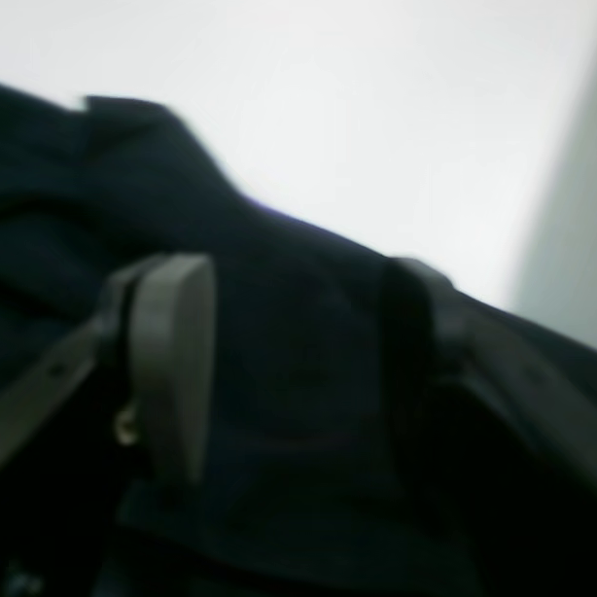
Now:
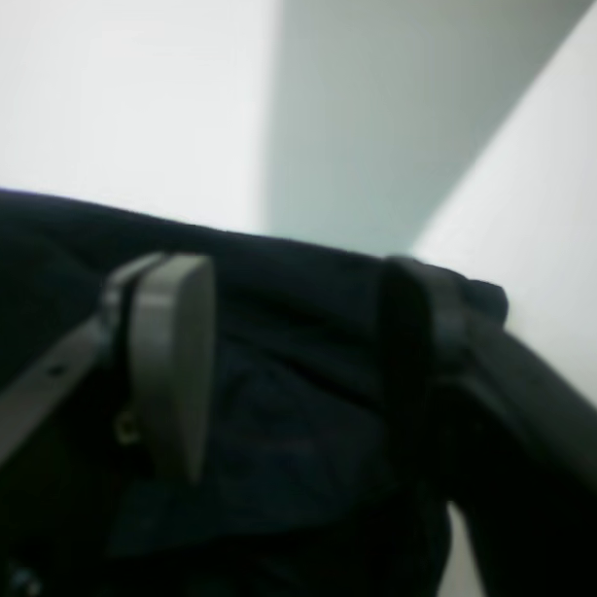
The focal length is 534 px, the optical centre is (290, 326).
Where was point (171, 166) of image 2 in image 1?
[441, 228]
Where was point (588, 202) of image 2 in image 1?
out of view
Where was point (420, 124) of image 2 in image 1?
out of view
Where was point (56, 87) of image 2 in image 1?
[358, 137]
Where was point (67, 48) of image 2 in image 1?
[376, 104]
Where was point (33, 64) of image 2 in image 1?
[343, 113]
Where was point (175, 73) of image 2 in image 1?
[466, 144]
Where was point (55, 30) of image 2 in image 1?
[370, 87]
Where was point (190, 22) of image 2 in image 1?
[491, 100]
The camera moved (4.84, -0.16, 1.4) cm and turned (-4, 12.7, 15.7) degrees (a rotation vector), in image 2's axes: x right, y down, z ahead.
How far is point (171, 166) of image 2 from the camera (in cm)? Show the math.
Match in image 1: (441, 228)
Lens distortion: small
Corrected for the turn = (441, 228) rotated by (4, -12.7, -15.7) degrees = (285, 172)
Disparity in x = 285 − 171 = 114 px
Pixels from centre = 285 − 290 = -5 px
Depth = (focal length × move right − pixels from centre × move ahead) / disparity = (534 × 4.84 − (-5) × 1.4) / 114 = (2584.56 − (-7)) / 114 = 2591.56 / 114 = 22.7 cm
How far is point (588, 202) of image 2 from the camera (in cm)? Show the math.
Match in image 1: out of view, so can't triangulate
Estimated depth ≈ 26.5 cm
